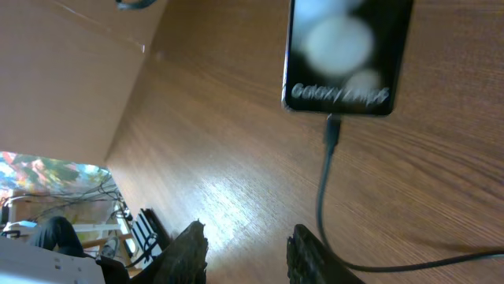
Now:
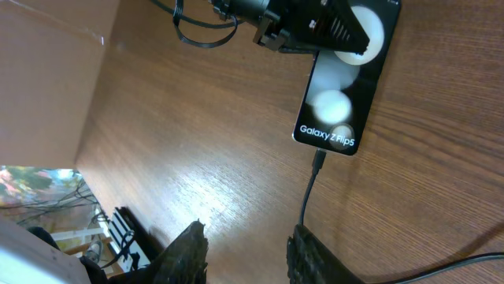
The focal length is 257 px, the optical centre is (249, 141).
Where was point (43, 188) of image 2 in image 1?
[70, 181]
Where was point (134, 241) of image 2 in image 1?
[156, 245]
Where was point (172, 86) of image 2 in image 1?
[206, 97]
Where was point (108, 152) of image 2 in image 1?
[138, 154]
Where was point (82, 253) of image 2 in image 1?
[99, 247]
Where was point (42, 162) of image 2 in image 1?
[76, 157]
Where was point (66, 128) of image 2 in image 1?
[102, 128]
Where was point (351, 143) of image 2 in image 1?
moved
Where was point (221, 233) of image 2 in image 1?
[244, 247]
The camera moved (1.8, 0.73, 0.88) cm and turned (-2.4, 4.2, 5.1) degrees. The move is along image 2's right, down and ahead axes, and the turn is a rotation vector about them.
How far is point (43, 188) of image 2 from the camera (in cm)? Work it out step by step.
In image 1: (70, 181)
Lens distortion: small
Without the rotation = (70, 181) rotated by (2.4, -4.2, -5.1) degrees = (46, 189)
Parallax in x = 46 - 43 = 3 px, too small to triangulate
Estimated depth ~ 202.4 cm
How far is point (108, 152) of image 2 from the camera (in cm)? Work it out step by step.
In image 1: (138, 154)
Lens distortion: small
Without the rotation = (138, 154) rotated by (2.4, -4.2, -5.1) degrees = (116, 154)
Parallax in x = 116 - 108 = 8 px, too small to triangulate
Estimated depth ~ 62.8 cm
